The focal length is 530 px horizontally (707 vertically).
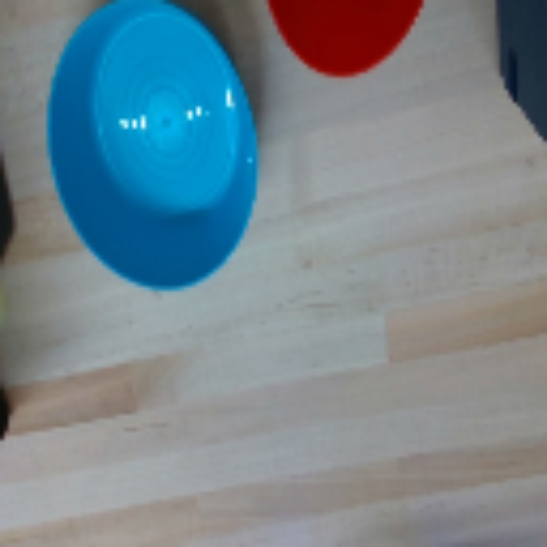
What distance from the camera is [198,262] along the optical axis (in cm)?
34.4

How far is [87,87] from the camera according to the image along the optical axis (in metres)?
0.338
